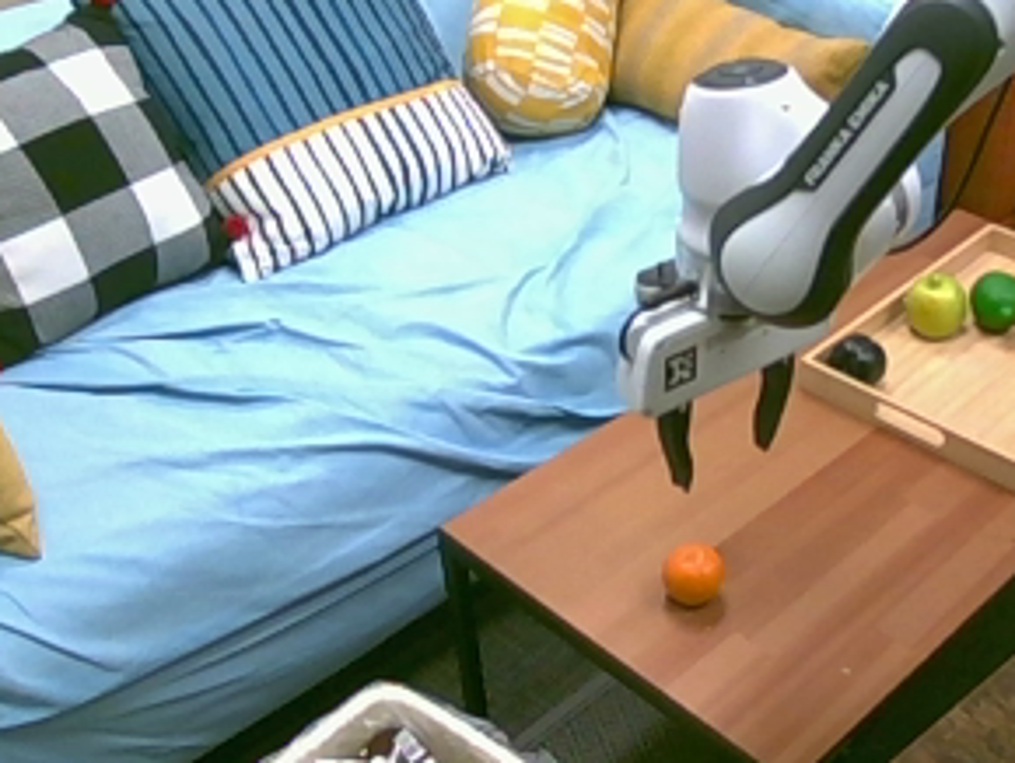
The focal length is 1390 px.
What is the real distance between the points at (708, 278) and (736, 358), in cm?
9.0
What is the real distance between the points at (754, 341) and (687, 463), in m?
0.11
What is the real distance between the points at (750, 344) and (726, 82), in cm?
22.3
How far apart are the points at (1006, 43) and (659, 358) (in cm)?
35.9
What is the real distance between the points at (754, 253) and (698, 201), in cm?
12.6
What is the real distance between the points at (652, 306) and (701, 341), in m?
0.06
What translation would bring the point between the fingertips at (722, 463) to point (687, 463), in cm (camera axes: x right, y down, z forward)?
-2.8, -0.3, -5.0
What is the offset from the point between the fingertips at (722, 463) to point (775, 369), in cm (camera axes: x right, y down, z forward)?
4.3, -8.0, -2.9
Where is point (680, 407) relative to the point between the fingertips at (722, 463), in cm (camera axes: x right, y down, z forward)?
-3.3, -5.0, -8.6
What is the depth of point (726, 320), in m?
1.06
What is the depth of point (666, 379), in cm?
104.7
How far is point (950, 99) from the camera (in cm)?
80.8
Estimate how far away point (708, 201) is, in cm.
99.2
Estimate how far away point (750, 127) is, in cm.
96.0
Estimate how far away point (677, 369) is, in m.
1.05
